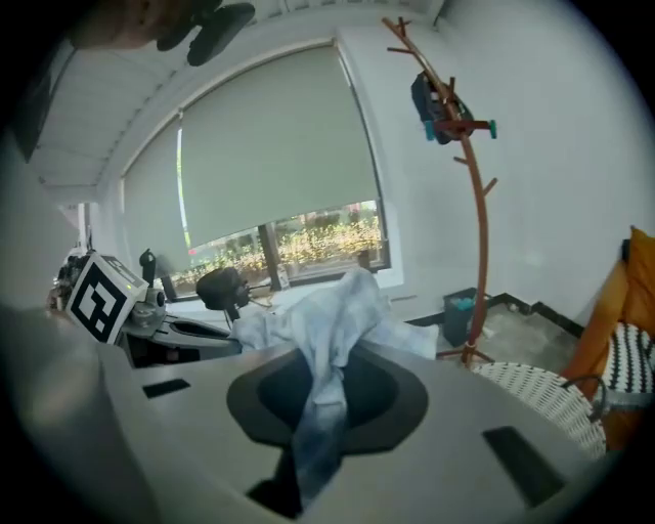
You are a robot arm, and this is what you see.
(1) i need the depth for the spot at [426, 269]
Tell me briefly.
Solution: 85.6 cm, roughly.
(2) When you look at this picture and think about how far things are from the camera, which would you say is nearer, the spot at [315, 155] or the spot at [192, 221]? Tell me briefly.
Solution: The nearer one is the spot at [315, 155].
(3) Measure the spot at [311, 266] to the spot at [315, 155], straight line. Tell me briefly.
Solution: About 84.4 cm apart.
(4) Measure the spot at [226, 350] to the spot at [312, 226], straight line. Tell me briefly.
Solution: Looks like 112.7 cm.
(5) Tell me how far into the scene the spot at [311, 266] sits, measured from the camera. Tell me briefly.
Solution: About 127.5 cm from the camera.
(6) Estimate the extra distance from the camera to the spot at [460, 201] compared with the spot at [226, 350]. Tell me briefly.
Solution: My estimate is 61.7 cm.
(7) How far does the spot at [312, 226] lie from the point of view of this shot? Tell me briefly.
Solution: Estimated at 119.4 cm.
